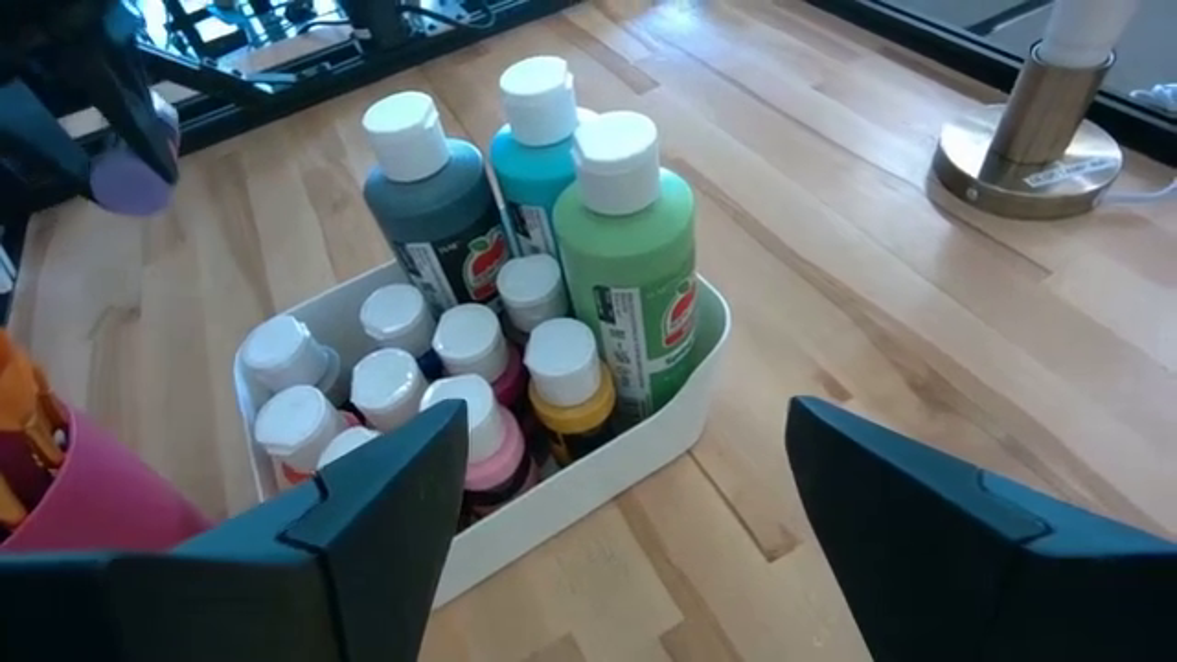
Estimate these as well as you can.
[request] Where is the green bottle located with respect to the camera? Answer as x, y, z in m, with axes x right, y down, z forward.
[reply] (0.012, -0.036, 0.196)
